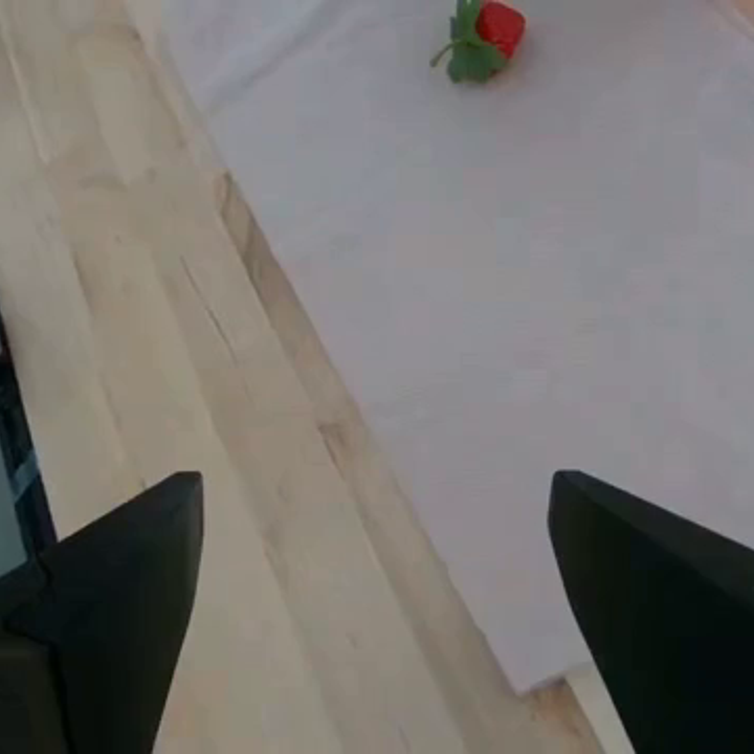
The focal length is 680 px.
The axial distance from the jaws to the toy strawberry at (x=482, y=34) is 25.4 cm.
To face the toy strawberry at (x=482, y=34) head-on, the hand should translate 6.3 cm right and 9.7 cm up.
